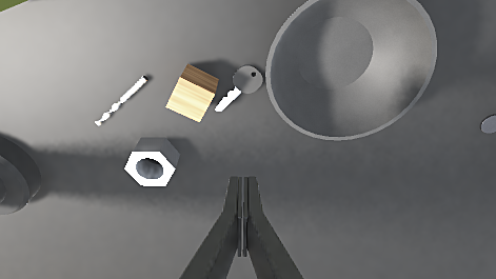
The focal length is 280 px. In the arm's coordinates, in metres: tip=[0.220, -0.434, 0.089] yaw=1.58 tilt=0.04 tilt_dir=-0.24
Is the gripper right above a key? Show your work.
Key: pixel (242, 84)
Where the gripper would land: (245, 90)
Offset right in the picture ~ -0.003 m
Offset up in the picture ~ 0.004 m
Picture right, in the arm's axes = (cos(yaw), sin(yaw)) = (cos(1.58), sin(1.58)) = (-0.009, 1.000)
Picture up, in the arm's axes = (-sin(yaw), cos(yaw)) = (-1.000, -0.009)
Move = offset right * picture right + offset up * picture up = -0.003 * (-0.009, 1.000) + 0.004 * (-1.000, -0.009) = (-0.004, -0.003) m
Goal = tip + move = (0.220, -0.434) + (-0.004, -0.003) = (0.216, -0.437) m
Distance to move = sqrt((-0.004)**2 + (-0.003)**2) = 0.005 m
Lined up (within 0.02 m)? 0.005 < 0.02, so yes
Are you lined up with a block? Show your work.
Block: pixel (193, 93)
Where the gripper would land: (245, 90)
Offset right in the picture ~ -0.037 m
Offset up in the picture ~ 0.008 m
Picture right, in the arm's axes = (cos(yaw), sin(yaw)) = (cos(1.58), sin(1.58)) = (-0.009, 1.000)
Picture up, in the arm's axes = (-sin(yaw), cos(yaw)) = (-1.000, -0.009)
Move = offset right * picture right + offset up * picture up = -0.037 * (-0.009, 1.000) + 0.008 * (-1.000, -0.009) = (-0.008, -0.037) m
Goal = tip + move = (0.220, -0.434) + (-0.008, -0.037) = (0.212, -0.471) m
Distance to move = sqrt((-0.008)**2 + (-0.037)**2) = 0.038 m
Lined up (within 0.02 m)? 0.038 >= 0.02, so no
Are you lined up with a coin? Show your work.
Coin: pixel (492, 123)
Where the gripper would land: (245, 90)
Offset right in the picture ~ 0.210 m
Offset up in the picture ~ -0.027 m
Picture right, in the arm's axes = (cos(yaw), sin(yaw)) = (cos(1.58), sin(1.58)) = (-0.009, 1.000)
Picture up, in the arm's axes = (-sin(yaw), cos(yaw)) = (-1.000, -0.009)
Move = offset right * picture right + offset up * picture up = 0.210 * (-0.009, 1.000) + (-0.027) * (-1.000, -0.009) = (0.025, 0.210) m
Goal = tip + move = (0.220, -0.434) + (0.025, 0.210) = (0.245, -0.224) m
Distance to move = sqrt(0.025**2 + 0.210**2) = 0.211 m
Lined up (within 0.02 m)? 0.211 >= 0.02, so no
